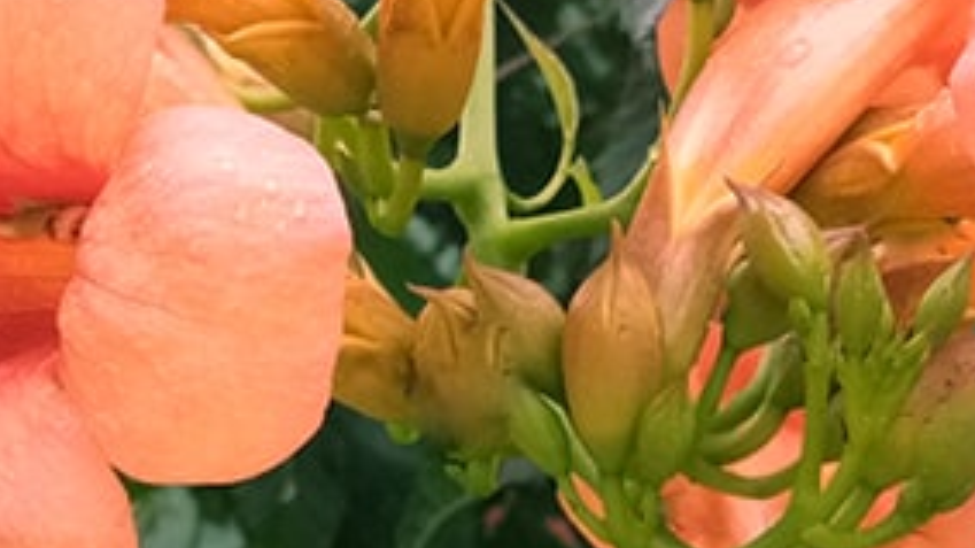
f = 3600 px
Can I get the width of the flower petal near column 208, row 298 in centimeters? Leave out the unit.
3.0
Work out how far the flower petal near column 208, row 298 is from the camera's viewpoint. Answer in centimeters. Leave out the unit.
28.3
